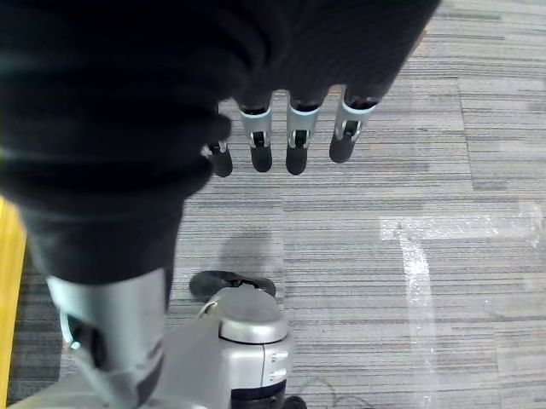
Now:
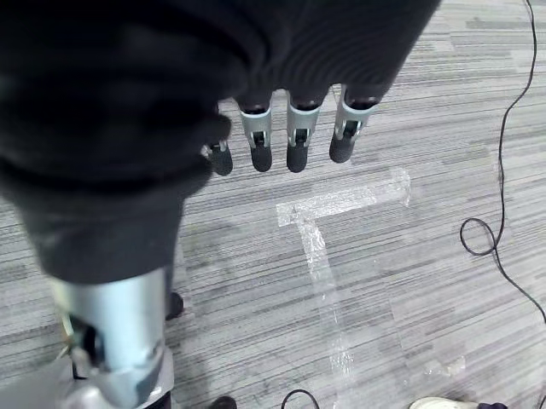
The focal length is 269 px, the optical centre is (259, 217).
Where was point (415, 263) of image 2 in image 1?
[534, 315]
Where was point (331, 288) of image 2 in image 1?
[428, 318]
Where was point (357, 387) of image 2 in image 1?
out of view
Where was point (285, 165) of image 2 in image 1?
[397, 179]
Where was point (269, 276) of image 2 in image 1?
[361, 288]
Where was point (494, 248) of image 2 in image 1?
out of view
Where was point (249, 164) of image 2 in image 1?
[359, 172]
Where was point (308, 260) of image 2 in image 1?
[406, 281]
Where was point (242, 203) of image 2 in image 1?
[346, 208]
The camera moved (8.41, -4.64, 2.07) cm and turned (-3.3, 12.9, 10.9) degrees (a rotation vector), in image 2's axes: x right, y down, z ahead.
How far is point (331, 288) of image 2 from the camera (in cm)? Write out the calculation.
Same point in image 1: (428, 318)
Lens distortion: small
Without the rotation = (428, 318) rotated by (3.3, -12.9, -10.9) degrees = (363, 267)
Shift in x = 363 - 331 = 32 px
Pixels from centre = 363 - 259 = 104 px
Depth = (focal length × move right - pixels from centre × move ahead) / shift = (269 × 8.41 - 104 × 2.07) / 32 = (2262.29 - 215.28) / 32 = 2047.01 / 32 = 64.0 cm
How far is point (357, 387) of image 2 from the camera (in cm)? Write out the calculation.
Same point in image 1: out of view, so can't triangulate
Depth ≈ 61.8 cm
